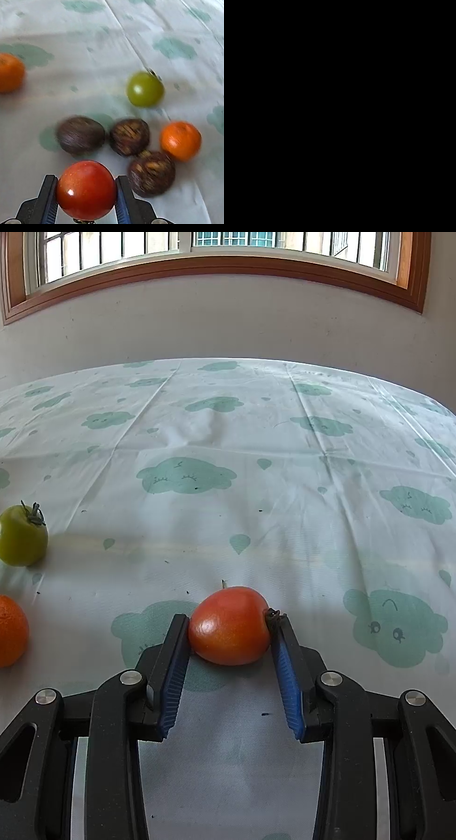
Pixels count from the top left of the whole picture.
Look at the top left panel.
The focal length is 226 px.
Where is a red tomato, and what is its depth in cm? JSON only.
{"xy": [86, 190], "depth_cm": 10.2}
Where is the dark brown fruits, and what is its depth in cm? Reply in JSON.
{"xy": [130, 137], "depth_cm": 18.3}
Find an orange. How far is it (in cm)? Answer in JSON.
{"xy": [180, 140], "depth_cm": 18.0}
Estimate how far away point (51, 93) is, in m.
0.22
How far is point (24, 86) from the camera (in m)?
0.22
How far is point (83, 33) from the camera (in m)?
0.28
